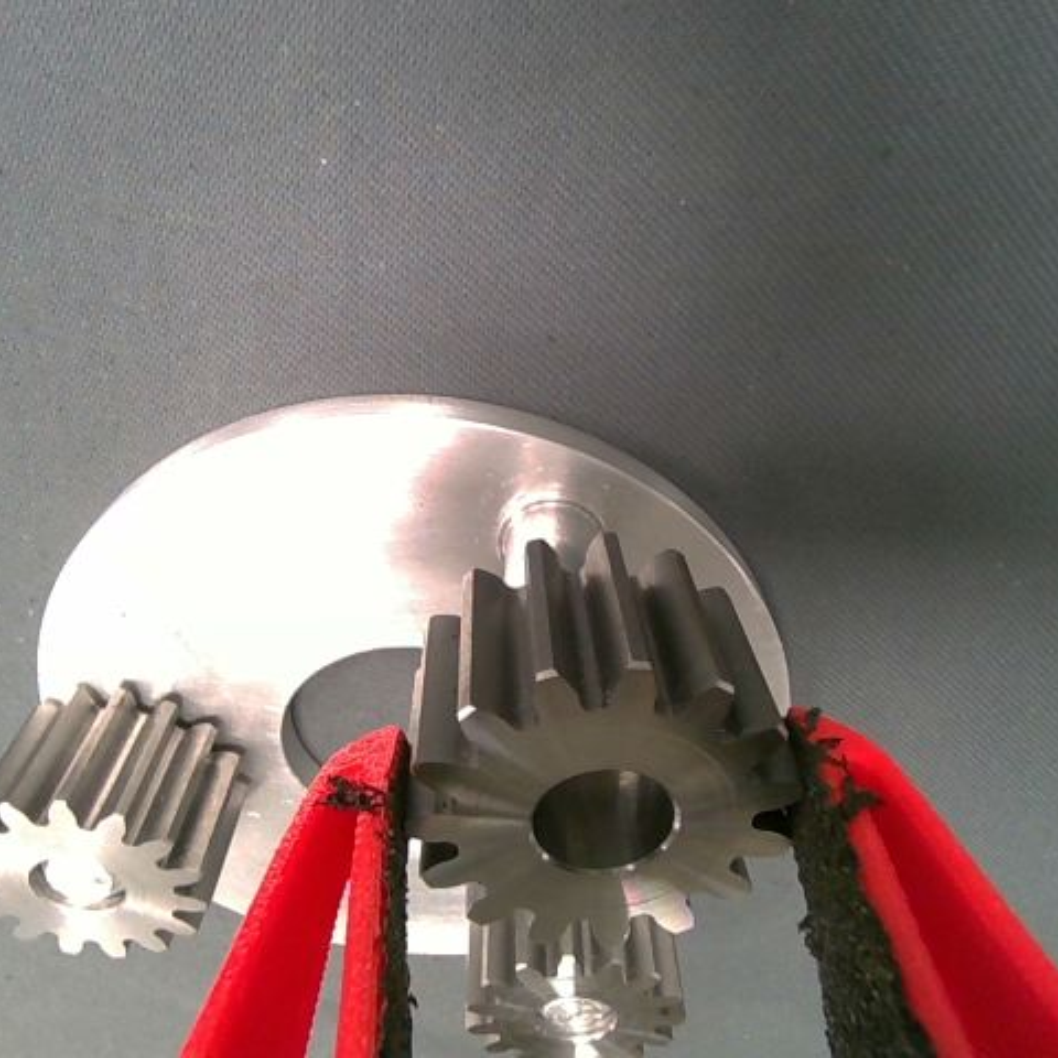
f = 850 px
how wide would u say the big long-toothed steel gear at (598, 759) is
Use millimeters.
~36 mm.
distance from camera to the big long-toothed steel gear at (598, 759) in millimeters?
~83 mm.
